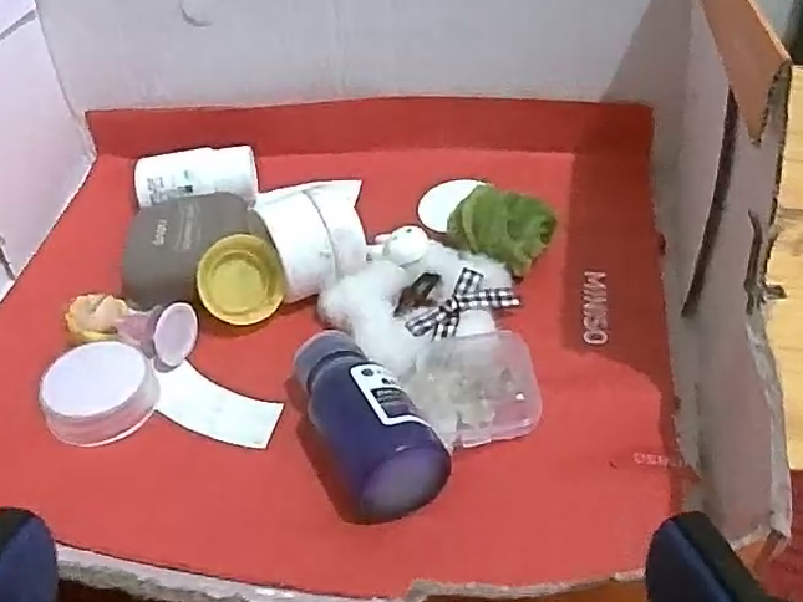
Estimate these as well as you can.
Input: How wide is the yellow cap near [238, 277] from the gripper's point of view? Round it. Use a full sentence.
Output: The true width of the yellow cap near [238, 277] is 0.03 m.
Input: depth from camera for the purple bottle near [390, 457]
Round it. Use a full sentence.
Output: The purple bottle near [390, 457] sits 0.19 m from the camera.
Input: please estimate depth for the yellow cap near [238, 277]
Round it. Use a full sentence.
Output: The camera sees the yellow cap near [238, 277] at a depth of 0.27 m.
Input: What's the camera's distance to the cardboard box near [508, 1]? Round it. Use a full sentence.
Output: From the lens, the cardboard box near [508, 1] is about 0.27 m away.
